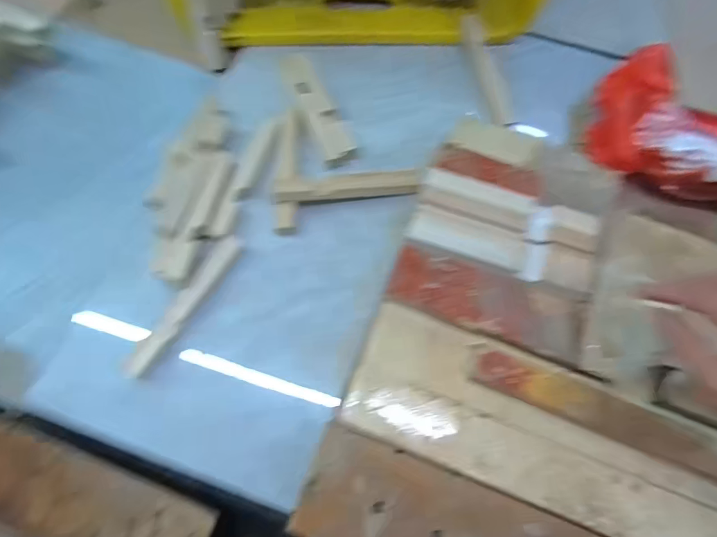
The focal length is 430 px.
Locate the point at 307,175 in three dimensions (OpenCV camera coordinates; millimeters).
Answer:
(-54, -99, 460)

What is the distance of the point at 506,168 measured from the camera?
0.404 m

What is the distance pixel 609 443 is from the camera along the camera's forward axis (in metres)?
0.327

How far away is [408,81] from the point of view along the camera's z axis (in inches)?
19.91

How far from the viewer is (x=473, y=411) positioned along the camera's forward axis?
339 millimetres

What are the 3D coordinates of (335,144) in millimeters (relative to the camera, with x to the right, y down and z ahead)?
(-25, -136, 475)

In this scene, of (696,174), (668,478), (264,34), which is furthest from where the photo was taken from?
(264,34)

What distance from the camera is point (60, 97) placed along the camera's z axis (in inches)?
18.93

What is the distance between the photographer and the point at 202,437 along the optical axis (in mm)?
378

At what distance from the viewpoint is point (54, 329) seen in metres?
0.385

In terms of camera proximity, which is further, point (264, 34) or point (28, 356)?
point (264, 34)

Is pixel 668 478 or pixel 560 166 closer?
pixel 668 478

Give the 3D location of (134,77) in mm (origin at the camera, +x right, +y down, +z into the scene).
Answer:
(-260, -223, 503)

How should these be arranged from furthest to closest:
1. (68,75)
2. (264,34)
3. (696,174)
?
(264,34), (68,75), (696,174)

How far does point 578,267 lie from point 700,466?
6.57 inches

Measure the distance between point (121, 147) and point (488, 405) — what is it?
0.480 metres

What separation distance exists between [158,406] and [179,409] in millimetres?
19

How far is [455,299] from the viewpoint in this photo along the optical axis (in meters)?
0.355

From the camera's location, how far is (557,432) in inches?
13.06

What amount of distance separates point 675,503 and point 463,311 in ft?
0.675

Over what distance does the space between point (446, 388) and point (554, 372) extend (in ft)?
0.280

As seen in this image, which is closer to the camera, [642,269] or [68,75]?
[642,269]

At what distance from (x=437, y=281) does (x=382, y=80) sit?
276 mm
